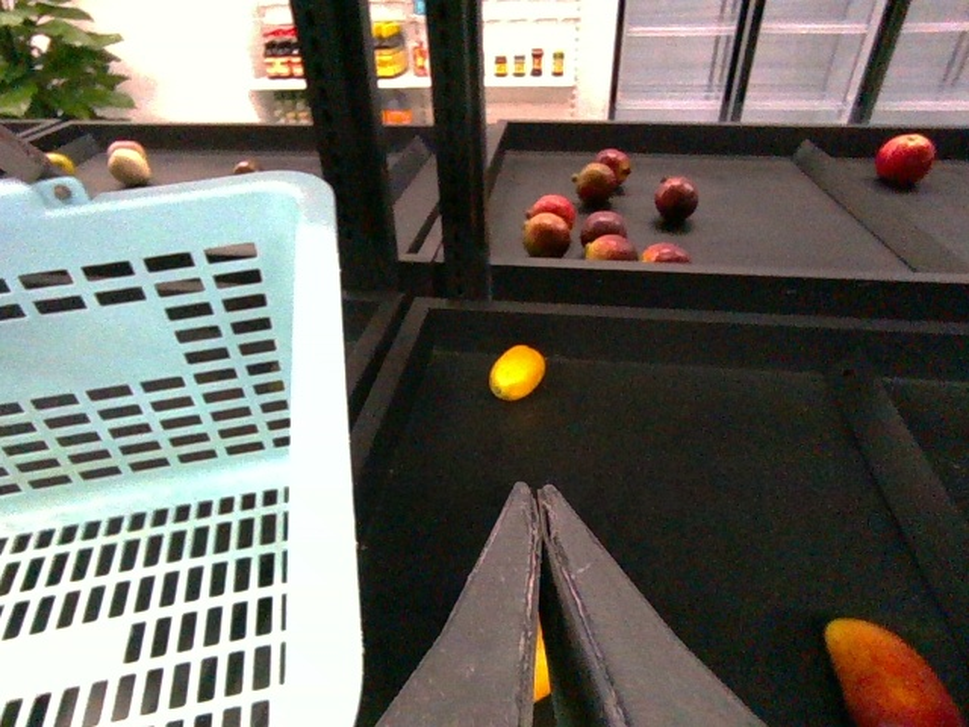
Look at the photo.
What's nearer the camera in this picture, the small yellow oval fruit or the basket? -> basket
Looking at the small yellow oval fruit, how wide is it (cm)? Just the number. -> 8.3
Please compute the straight-line distance between the mango at (886, 673) and the basket at (183, 394). [cm] Just the number. -> 51.9
How far back from the lens is the mango (cm)? Just the number. -> 43.2
